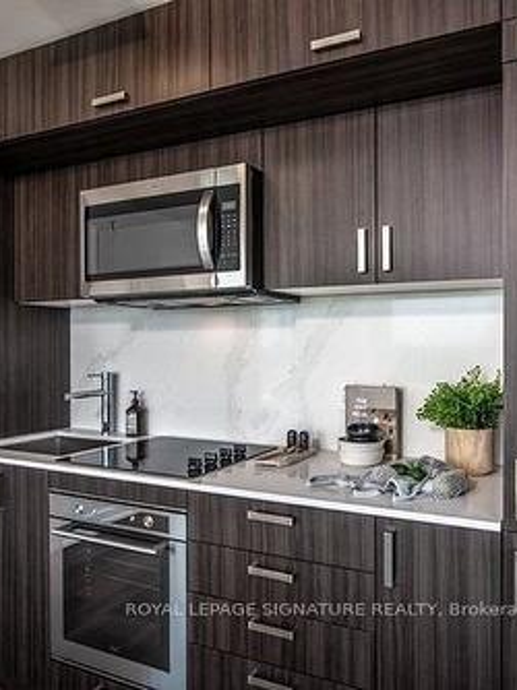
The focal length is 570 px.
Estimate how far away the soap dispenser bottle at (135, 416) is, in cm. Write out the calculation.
Edge pixels: (135, 389), (135, 437)
Physical size ≈ 21.4 cm
Size in pixels = 437 - 389 = 48 px
Distance from the camera = focal length · physical size / size in pixels = 570 · 21.4 / 48 = 254.1 cm
